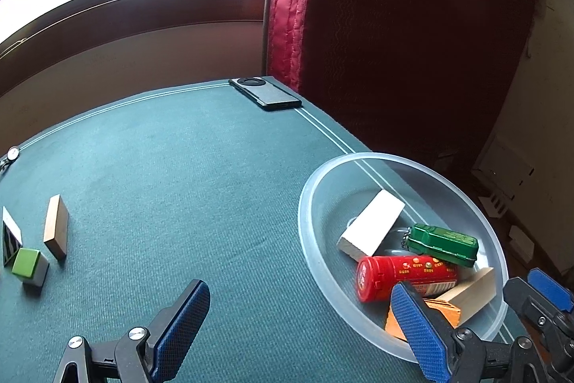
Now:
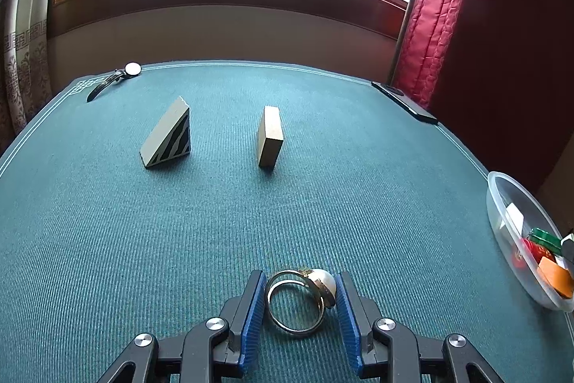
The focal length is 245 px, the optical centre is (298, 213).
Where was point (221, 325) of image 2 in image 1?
on the gripper
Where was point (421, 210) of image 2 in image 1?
[184, 256]
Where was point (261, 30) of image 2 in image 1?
[123, 62]
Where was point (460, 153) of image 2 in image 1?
[319, 137]
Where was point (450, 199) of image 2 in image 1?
[249, 222]
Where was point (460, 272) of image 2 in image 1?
[218, 337]
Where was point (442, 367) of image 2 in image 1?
on the gripper
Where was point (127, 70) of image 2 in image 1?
[9, 156]
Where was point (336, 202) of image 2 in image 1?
[91, 272]
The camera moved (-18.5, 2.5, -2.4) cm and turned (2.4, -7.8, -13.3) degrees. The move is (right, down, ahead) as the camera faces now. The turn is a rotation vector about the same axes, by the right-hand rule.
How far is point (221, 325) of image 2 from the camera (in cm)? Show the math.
In image 1: it moves with the camera, so can't triangulate
Depth: about 7.8 cm
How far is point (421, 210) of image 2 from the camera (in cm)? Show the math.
In image 1: (184, 256)
Lens distortion: too large to triangulate
Depth: about 20.8 cm
